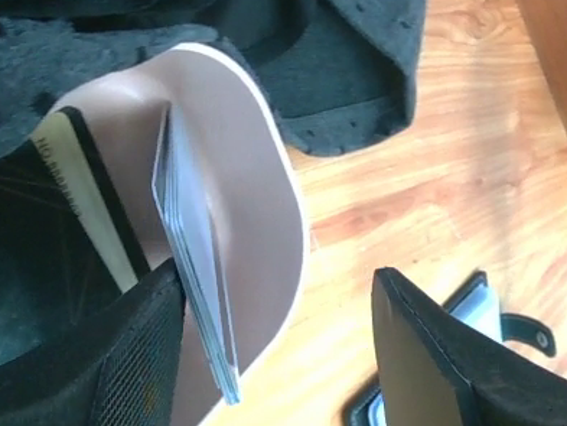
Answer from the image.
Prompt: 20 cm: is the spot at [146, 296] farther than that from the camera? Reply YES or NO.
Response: NO

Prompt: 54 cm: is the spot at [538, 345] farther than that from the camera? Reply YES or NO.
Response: NO

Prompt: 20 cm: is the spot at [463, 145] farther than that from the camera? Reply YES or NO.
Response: YES

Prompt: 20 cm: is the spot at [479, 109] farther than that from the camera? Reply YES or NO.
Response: YES

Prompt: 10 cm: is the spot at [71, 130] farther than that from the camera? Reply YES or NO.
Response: YES

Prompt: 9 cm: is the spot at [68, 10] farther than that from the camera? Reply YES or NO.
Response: YES

